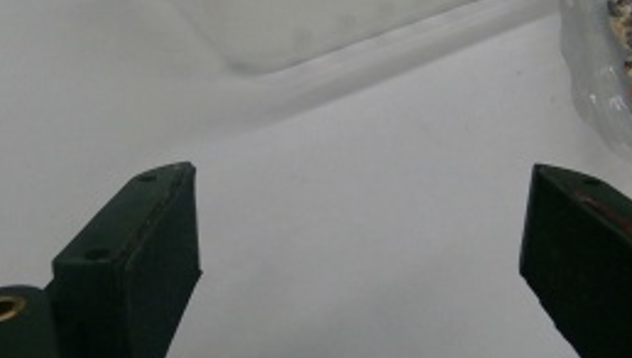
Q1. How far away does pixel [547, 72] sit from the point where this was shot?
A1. Roughly 269 mm

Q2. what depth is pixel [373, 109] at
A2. Roughly 241 mm

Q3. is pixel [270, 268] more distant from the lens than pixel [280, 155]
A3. No

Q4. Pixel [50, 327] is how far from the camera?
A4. Roughly 62 mm

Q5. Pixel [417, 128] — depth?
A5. Roughly 235 mm

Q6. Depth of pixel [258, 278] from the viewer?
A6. Roughly 180 mm

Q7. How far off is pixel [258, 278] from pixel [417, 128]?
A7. Roughly 101 mm

